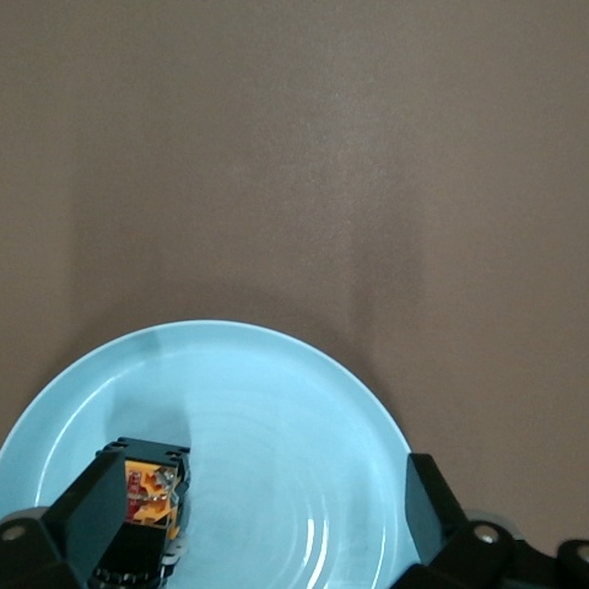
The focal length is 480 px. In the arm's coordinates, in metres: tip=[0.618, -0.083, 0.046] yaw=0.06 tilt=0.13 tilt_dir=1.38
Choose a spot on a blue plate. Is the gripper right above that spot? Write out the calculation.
Blue plate: pixel (266, 417)
Where the gripper would land: (269, 445)
Gap right in the picture ≈ -0.001 m
Gap up in the picture ≈ 0.012 m
Picture right, in the arm's axes = (cos(yaw), sin(yaw)) = (cos(0.06), sin(0.06)) = (0.998, 0.060)
Picture up, in the arm's axes = (-sin(yaw), cos(yaw)) = (-0.060, 0.998)
Move = gap right · picture right + gap up · picture up = -0.001 · (0.998, 0.060) + 0.012 · (-0.060, 0.998) = (-0.002, 0.012) m
Goal = tip + move = (0.618, -0.083) + (-0.002, 0.012) = (0.616, -0.071) m
Length of the move = √((-0.002)² + 0.012²) = 0.012 m
Lined up (within 0.02 m)? 0.012 < 0.02, so yes
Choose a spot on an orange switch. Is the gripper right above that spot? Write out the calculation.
Orange switch: pixel (151, 491)
Where the gripper would land: (269, 445)
Gap right in the picture ≈ -0.046 m
Gap up in the picture ≈ -0.011 m
Picture right, in the arm's axes = (cos(yaw), sin(yaw)) = (cos(0.06), sin(0.06)) = (0.998, 0.060)
Picture up, in the arm's axes = (-sin(yaw), cos(yaw)) = (-0.060, 0.998)
Move = gap right · picture right + gap up · picture up = -0.046 · (0.998, 0.060) + (-0.011) · (-0.060, 0.998) = (-0.045, -0.014) m
Goal = tip + move = (0.618, -0.083) + (-0.045, -0.014) = (0.573, -0.097) m
Length of the move = √((-0.045)² + (-0.014)²) = 0.047 m
Lined up (within 0.02 m)? 0.047 ≥ 0.02, so no
